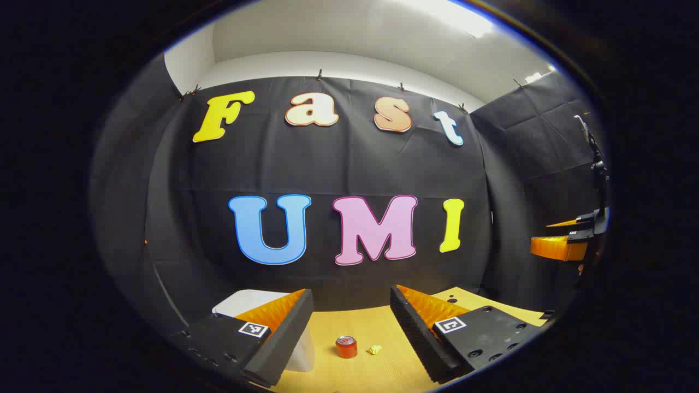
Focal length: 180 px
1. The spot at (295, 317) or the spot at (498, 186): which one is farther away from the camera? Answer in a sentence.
Of the spot at (295, 317) and the spot at (498, 186), the more remote from the camera is the spot at (498, 186).
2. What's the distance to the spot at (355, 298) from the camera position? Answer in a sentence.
Measured from the camera, the spot at (355, 298) is 68.5 centimeters away.
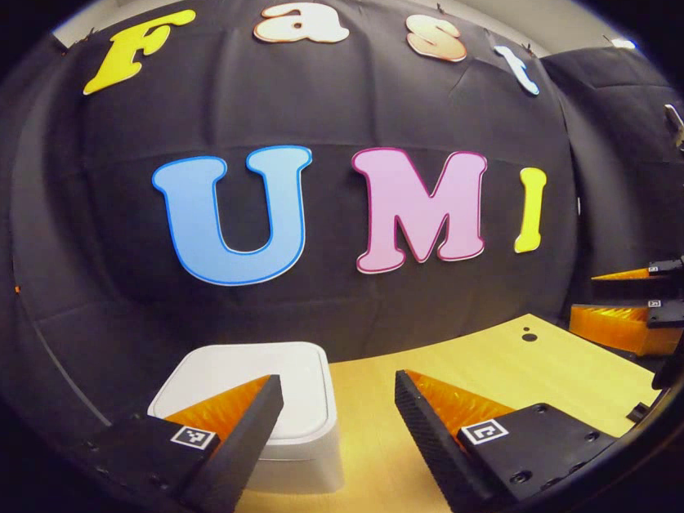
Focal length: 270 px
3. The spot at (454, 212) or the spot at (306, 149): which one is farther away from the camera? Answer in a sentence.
Of the spot at (454, 212) and the spot at (306, 149), the more remote from the camera is the spot at (454, 212).
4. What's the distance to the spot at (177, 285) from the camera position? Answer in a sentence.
Measured from the camera, the spot at (177, 285) is 53.5 centimeters away.
